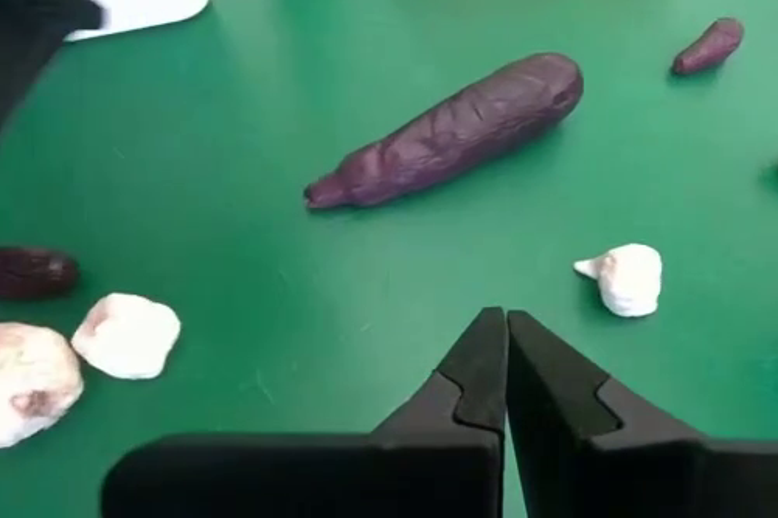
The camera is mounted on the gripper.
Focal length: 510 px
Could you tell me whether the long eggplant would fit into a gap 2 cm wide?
nope
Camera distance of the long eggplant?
24.8 cm
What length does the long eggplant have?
15.9 cm
